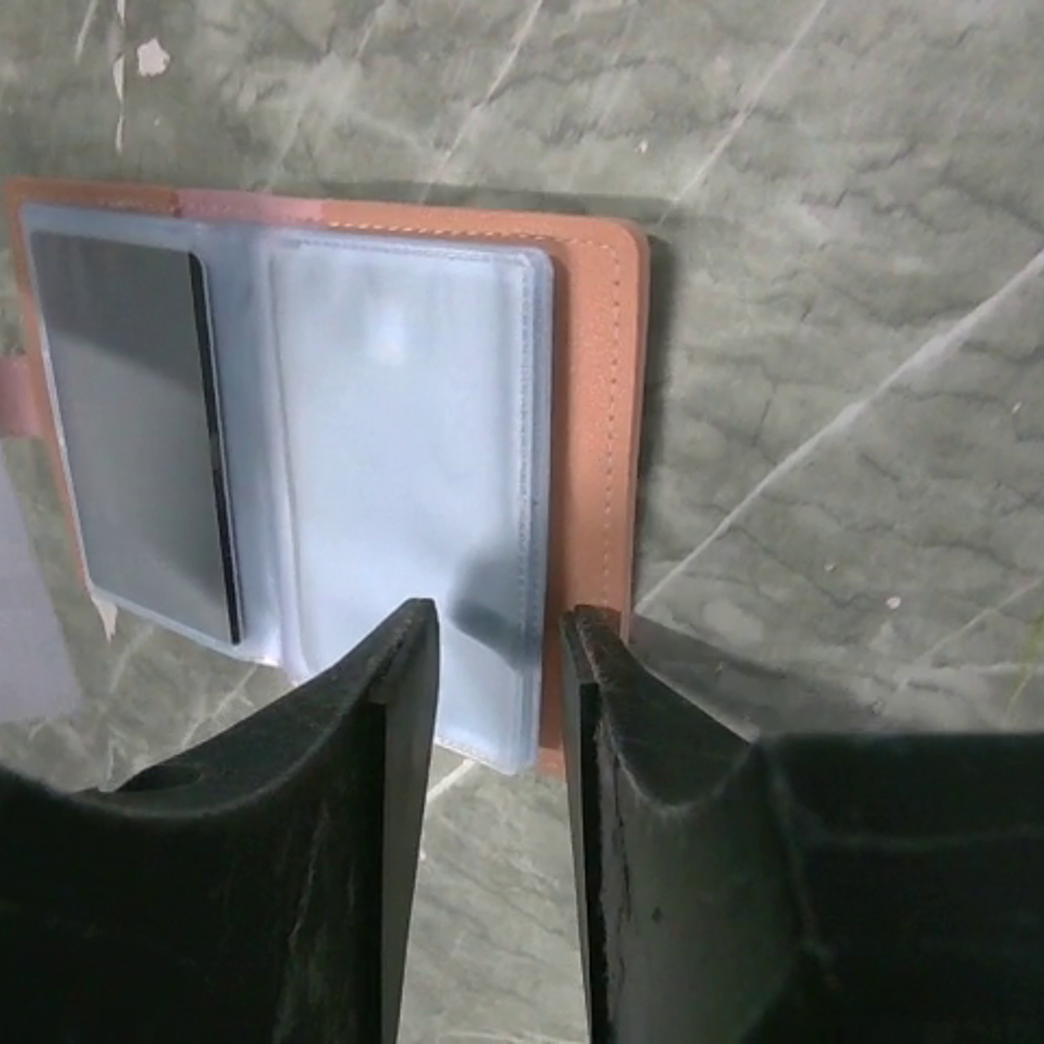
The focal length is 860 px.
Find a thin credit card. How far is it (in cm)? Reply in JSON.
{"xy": [127, 314], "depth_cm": 17.3}
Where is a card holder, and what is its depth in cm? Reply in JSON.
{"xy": [377, 364], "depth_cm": 14.7}
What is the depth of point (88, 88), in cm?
17.4
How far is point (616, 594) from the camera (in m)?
0.15
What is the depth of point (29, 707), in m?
0.17
